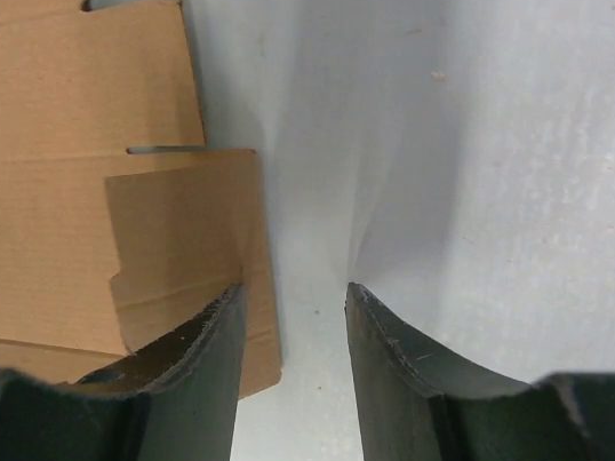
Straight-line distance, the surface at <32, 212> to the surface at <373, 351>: 6.2 in.
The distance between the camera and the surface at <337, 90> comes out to 5.3 in.
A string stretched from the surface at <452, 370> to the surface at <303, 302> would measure 3.4 in.
